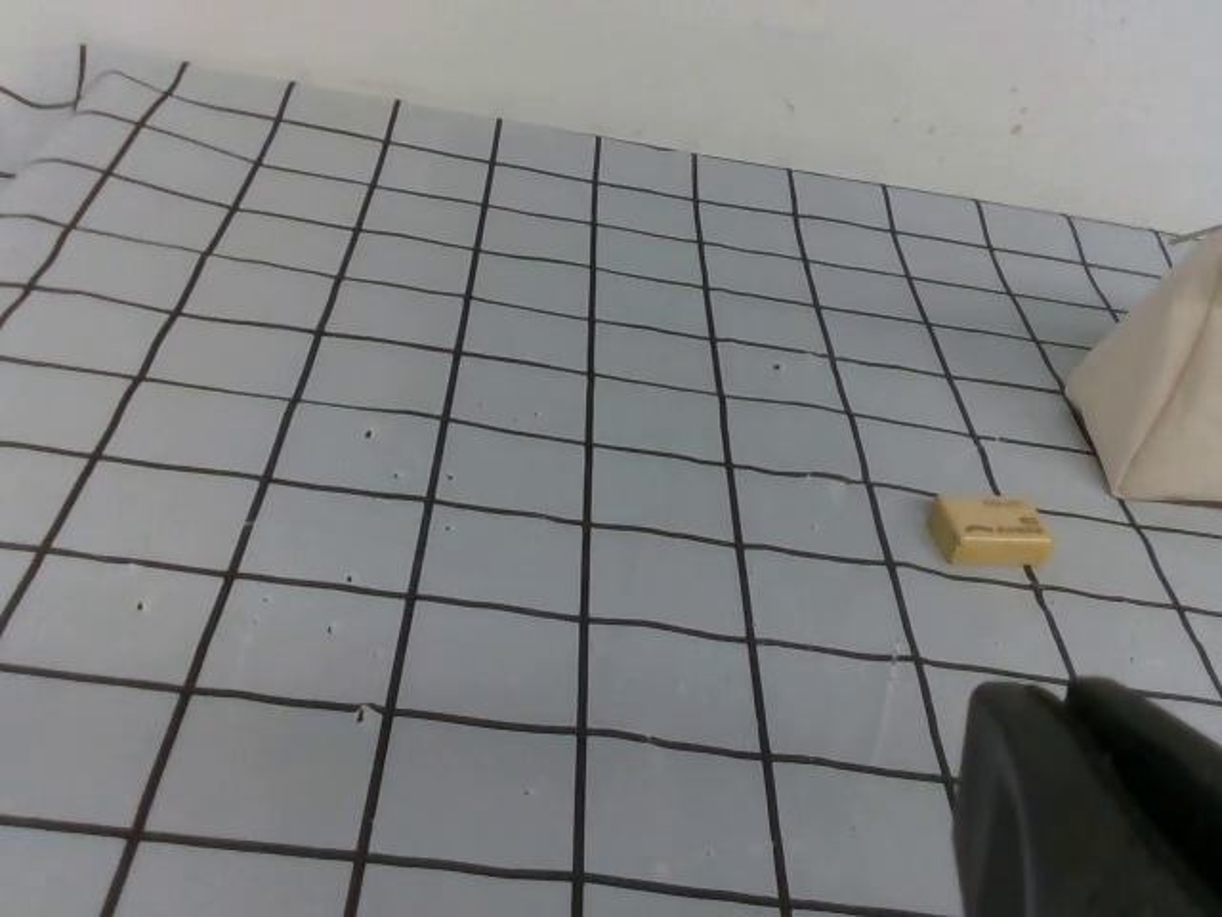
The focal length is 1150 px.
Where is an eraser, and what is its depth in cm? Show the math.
Location: (978, 530)
Edge pixels: (930, 529), (1050, 533)
Span in pixels = √((1050 - 930)² + (533 - 529)²) = 120 px
Actual span ≈ 3.8 cm
Depth = focal length · actual span / span in pixels = 1150 · 3.8 / 120 = 36.4 cm
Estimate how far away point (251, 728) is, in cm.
28.1
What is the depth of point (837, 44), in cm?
56.5
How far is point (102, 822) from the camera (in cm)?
25.5
